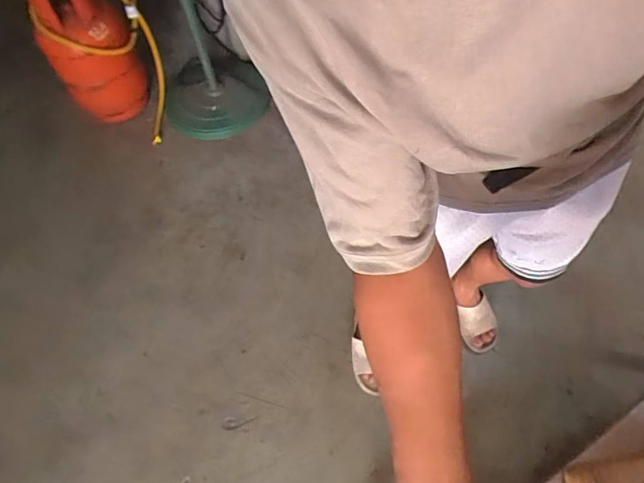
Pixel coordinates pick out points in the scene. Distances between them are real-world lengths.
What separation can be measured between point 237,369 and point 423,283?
3.594 feet

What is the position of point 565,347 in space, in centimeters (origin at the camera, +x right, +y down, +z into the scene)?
(75.4, 32.6, 134.7)

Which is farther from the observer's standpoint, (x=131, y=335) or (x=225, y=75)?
(x=225, y=75)

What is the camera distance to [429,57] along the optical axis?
27.1 cm

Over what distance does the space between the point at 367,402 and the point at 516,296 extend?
59.8cm

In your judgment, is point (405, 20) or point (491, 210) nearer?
point (405, 20)

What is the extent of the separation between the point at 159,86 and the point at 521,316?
5.439 feet

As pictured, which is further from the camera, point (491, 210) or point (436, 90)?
point (491, 210)

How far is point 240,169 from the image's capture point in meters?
1.668

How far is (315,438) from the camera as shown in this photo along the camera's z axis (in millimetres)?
1228

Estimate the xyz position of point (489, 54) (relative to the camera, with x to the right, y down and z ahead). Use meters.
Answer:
(0.108, -0.121, 0.272)

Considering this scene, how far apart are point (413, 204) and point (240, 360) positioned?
115.5cm

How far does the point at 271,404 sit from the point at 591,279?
1.116m

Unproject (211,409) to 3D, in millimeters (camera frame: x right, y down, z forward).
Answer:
(-324, 490, 1265)

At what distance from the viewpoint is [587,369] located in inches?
51.66

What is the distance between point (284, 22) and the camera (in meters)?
0.240

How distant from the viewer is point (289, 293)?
1.448 m

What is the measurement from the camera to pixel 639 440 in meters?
1.003

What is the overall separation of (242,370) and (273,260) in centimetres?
37.9

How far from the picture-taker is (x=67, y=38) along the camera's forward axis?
1.391 meters

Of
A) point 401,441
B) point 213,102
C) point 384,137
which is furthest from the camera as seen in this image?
point 213,102

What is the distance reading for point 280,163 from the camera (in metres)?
1.679

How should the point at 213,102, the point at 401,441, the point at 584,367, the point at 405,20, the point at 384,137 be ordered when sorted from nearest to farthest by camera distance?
the point at 405,20 < the point at 384,137 < the point at 401,441 < the point at 584,367 < the point at 213,102
